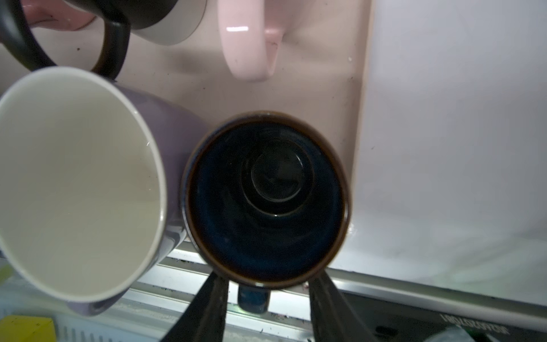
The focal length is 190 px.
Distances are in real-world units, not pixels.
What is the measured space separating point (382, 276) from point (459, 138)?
0.108 metres

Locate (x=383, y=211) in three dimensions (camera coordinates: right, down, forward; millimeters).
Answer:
(87, 35, 142)

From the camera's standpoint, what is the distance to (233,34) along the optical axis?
0.062m

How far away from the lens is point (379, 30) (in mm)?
130

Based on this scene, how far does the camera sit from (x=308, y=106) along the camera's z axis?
0.139m

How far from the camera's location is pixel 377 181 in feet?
0.460

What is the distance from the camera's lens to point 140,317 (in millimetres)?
183

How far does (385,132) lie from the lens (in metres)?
0.136

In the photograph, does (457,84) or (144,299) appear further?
(144,299)

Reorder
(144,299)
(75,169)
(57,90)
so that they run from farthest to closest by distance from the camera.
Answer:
(144,299) → (75,169) → (57,90)

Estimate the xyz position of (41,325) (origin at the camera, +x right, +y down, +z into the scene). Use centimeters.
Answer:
(-22.7, 15.6, 19.3)

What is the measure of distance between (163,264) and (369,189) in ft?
0.614

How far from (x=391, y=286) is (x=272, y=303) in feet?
0.313

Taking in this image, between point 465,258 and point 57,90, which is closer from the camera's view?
point 57,90

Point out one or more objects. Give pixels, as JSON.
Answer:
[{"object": "small navy cup", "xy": [266, 201]}]

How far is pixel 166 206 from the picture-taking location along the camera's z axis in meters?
0.071

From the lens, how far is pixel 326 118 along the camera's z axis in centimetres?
13.8

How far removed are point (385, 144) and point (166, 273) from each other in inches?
8.28
